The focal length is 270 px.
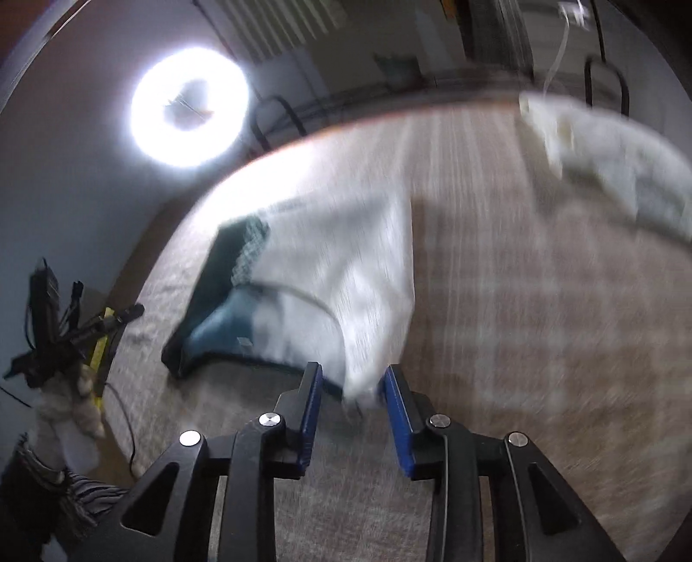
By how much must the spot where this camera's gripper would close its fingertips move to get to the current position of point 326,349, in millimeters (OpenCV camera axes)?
(-15, -3, 44)

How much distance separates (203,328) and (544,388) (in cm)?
28.3

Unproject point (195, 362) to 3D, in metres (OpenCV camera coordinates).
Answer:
(-0.161, 0.069, 0.243)

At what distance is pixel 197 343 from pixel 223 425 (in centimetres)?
8.9

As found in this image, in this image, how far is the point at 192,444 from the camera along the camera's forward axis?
6.1 cm

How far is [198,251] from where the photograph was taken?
1.290ft

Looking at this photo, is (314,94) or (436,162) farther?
(314,94)

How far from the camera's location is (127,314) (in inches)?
8.71

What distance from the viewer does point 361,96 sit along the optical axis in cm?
81.7

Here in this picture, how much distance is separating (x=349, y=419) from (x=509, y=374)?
0.101 metres

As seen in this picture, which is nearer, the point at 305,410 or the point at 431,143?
the point at 305,410

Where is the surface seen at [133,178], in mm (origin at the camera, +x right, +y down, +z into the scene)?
(-2089, -1173, 1767)

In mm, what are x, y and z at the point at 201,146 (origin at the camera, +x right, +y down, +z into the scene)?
(-345, -360, 485)

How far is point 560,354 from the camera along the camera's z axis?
0.119 metres

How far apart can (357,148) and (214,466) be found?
0.396 m

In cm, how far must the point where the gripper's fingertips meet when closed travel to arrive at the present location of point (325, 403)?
5.5

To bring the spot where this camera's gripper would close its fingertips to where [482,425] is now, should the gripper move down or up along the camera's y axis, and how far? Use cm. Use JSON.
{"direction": "down", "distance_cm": 3.4}

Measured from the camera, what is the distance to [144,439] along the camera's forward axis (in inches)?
8.87

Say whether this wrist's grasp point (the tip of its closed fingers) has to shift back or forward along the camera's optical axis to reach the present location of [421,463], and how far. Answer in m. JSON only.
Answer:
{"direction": "back", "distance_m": 0.065}

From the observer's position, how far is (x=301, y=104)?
1.209 meters

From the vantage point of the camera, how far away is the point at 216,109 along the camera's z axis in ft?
1.429

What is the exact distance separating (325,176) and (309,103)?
1.285 meters

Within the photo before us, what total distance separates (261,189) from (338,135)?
168 millimetres

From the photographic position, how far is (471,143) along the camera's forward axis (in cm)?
25.5

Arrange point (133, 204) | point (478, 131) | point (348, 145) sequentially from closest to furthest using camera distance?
1. point (478, 131)
2. point (348, 145)
3. point (133, 204)

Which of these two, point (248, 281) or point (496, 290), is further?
point (248, 281)

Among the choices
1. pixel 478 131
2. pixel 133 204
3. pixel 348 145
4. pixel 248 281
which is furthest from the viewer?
pixel 133 204
